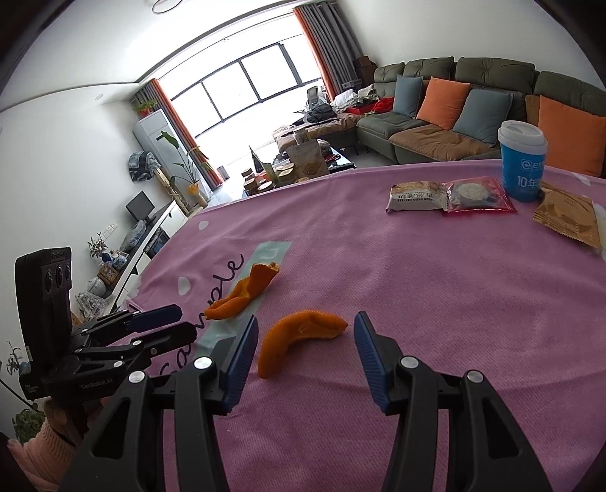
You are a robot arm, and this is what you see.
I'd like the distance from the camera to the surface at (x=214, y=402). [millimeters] 62 millimeters
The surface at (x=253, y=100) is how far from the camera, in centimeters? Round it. 383 centimeters
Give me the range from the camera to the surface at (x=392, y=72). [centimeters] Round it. 168 centimeters
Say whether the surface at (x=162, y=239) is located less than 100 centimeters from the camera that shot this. No
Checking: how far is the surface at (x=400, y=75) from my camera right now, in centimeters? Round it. 147 centimeters
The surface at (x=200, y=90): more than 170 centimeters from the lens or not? Yes
